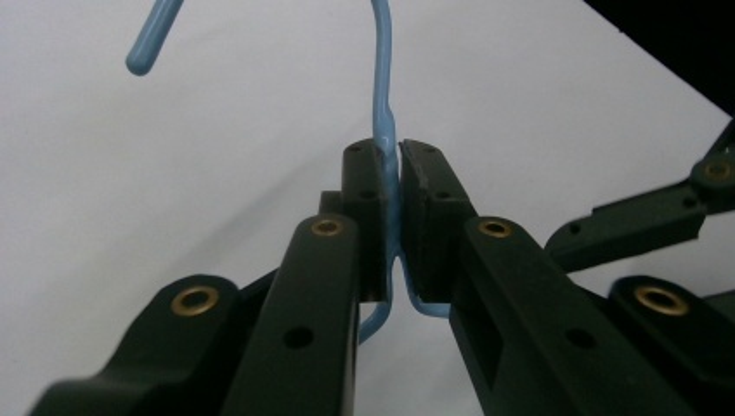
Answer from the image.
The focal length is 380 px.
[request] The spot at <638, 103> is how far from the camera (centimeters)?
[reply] roughly 27.6 cm
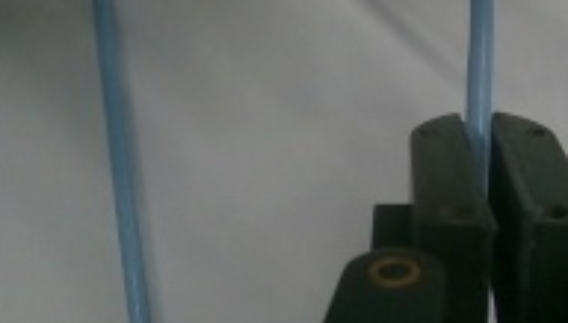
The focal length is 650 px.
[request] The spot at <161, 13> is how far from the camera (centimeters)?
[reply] roughly 18.1 cm
